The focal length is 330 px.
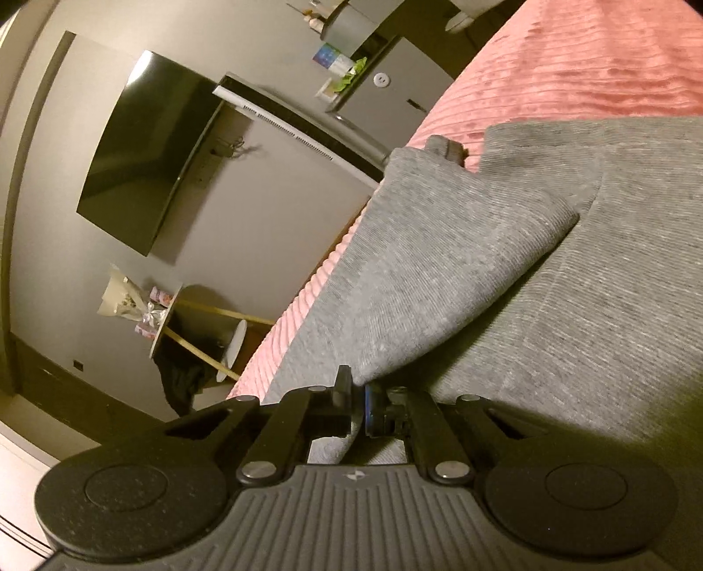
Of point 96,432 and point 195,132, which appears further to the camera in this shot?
point 96,432

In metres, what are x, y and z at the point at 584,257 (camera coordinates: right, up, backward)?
(0.094, 0.016, -0.109)

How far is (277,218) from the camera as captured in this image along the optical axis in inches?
65.52

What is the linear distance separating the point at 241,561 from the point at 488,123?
0.28 meters

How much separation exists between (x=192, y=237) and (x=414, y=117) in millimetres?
1297

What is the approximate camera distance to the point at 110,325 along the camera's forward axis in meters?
1.73

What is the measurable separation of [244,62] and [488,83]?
1.42m

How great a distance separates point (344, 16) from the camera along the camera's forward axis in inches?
34.31

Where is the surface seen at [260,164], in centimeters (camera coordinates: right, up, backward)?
(-48.2, 67.4, -150.7)

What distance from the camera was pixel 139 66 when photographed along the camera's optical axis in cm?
102.2

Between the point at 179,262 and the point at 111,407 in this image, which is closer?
the point at 179,262

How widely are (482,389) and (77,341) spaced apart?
2.66 m

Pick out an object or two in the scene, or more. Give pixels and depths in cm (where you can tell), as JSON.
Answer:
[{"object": "wall-mounted TV", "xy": [144, 149], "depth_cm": 126.1}, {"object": "grey pants", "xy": [461, 263]}, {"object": "pink bedspread", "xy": [571, 70], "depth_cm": 14.8}]

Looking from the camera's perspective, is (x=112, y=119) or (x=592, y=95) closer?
(x=592, y=95)

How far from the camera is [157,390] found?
2063mm

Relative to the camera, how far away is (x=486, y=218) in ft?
0.47

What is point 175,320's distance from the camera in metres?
1.69

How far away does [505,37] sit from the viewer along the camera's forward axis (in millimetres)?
240
